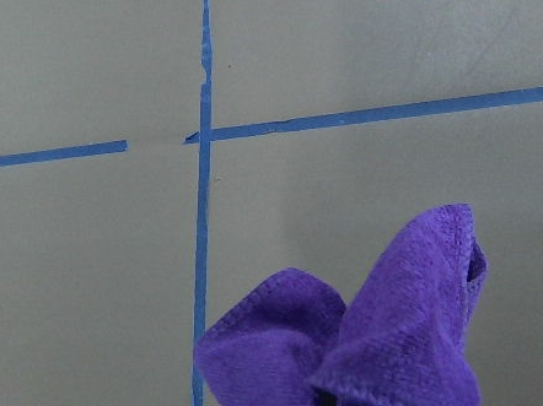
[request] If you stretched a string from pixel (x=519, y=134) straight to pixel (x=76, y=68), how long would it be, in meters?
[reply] 0.381 m
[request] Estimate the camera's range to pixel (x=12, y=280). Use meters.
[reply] 0.502 m
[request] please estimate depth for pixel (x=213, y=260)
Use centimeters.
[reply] 44.2 cm
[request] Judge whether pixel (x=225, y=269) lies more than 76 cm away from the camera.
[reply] no
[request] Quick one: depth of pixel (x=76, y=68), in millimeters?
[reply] 525 mm
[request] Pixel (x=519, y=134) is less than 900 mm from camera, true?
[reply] yes
